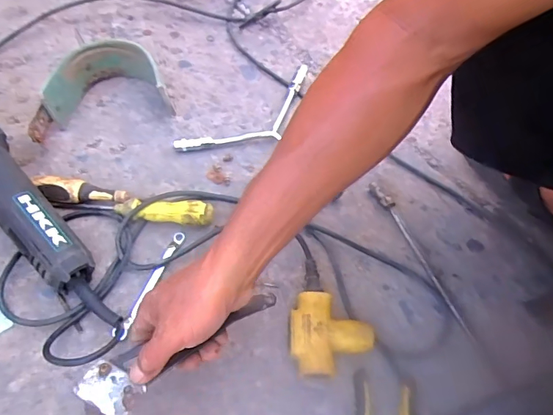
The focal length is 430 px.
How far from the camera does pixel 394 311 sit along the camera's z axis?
0.50 m

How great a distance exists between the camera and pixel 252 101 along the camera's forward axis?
66.3 centimetres

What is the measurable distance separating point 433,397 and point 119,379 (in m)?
0.32

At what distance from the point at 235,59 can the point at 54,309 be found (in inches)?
18.06

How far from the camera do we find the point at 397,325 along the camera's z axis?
490mm

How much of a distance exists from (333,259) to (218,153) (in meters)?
0.22

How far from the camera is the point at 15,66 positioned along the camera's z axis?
67.3 centimetres

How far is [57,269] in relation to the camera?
0.45 meters

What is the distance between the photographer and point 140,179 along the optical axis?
0.57 metres

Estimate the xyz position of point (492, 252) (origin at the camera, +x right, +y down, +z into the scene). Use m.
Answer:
(0.269, 0.056, 0.540)

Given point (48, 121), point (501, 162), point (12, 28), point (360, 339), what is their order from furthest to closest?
point (12, 28), point (48, 121), point (501, 162), point (360, 339)

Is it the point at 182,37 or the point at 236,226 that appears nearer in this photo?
the point at 236,226

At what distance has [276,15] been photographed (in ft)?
2.50

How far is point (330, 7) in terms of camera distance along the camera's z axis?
0.80 m

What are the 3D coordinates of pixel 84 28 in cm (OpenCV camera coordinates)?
(-32.0, -29.8, 72.3)

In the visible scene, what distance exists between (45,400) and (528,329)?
1.737 feet

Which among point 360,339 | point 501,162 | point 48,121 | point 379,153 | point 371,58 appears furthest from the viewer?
point 48,121

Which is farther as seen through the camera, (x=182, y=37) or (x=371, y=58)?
(x=182, y=37)

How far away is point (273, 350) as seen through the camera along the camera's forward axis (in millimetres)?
473

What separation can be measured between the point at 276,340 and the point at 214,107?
0.35 metres

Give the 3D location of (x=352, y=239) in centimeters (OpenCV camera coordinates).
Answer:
(9.6, 4.0, 54.6)

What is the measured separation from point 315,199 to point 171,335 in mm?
163

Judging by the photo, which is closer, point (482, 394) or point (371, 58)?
point (371, 58)
